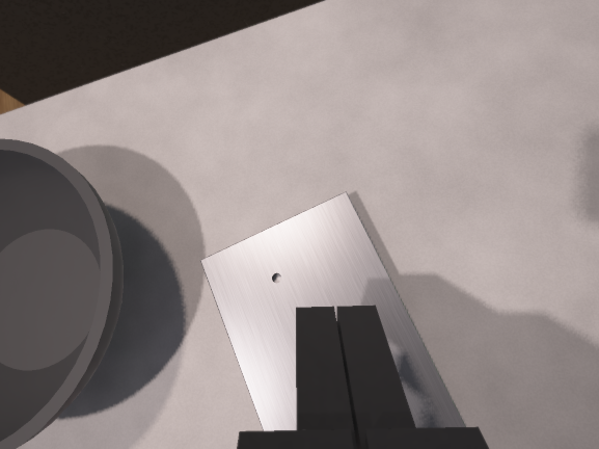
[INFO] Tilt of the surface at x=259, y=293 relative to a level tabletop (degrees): 0 degrees
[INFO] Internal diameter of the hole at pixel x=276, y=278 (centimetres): 0.4 cm
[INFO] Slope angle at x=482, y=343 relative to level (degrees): 0 degrees
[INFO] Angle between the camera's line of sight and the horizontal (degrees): 76 degrees
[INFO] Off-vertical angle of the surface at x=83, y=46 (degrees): 0 degrees
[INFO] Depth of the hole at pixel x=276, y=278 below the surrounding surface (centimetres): 0.4 cm
